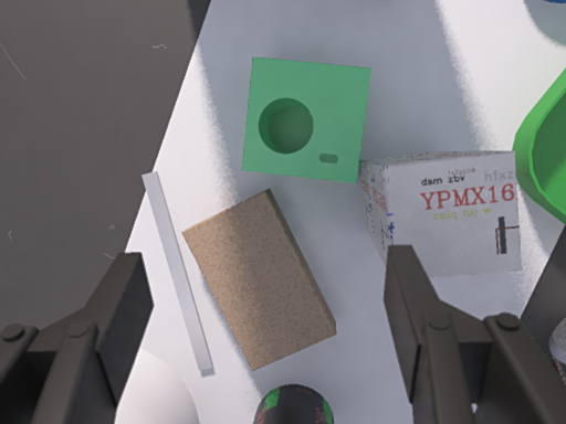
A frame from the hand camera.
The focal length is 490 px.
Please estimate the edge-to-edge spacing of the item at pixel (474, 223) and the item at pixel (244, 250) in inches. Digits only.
1.7
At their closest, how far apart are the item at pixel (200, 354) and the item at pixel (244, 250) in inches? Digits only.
0.5
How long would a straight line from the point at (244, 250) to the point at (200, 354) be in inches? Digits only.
3.4
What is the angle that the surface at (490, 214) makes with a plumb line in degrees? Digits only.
90
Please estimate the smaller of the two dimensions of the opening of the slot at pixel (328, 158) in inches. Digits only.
0.2
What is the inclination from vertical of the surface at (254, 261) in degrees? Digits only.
90
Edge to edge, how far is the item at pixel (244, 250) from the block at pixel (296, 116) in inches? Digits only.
0.5
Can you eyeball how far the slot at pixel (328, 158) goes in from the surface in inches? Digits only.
0.2
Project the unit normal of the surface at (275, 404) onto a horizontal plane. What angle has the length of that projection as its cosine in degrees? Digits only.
0
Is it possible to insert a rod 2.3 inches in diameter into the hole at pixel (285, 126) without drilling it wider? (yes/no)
no
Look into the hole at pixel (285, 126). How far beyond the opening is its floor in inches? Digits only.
1.9
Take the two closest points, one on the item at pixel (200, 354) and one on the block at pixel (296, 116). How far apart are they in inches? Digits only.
2.5
